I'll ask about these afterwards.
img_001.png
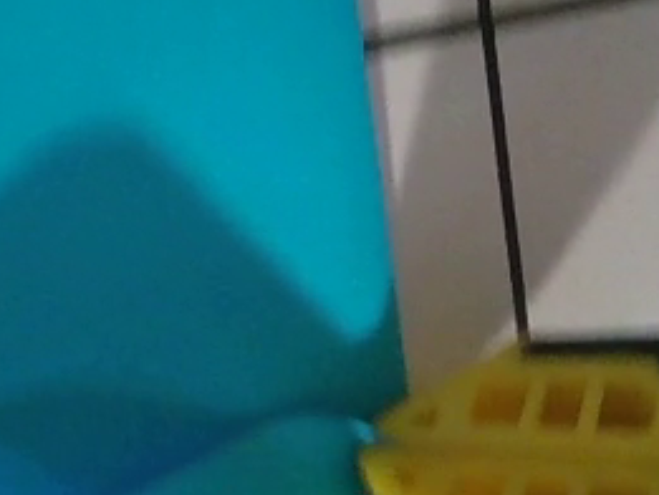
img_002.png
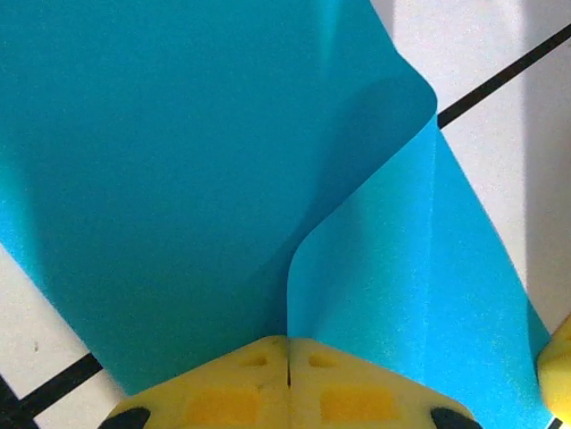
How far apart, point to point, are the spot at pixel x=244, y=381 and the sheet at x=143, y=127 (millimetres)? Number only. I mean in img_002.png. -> 50
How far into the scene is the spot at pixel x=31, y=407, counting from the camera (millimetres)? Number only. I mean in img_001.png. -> 156
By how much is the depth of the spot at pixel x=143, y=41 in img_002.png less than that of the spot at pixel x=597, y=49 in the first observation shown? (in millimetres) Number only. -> 145
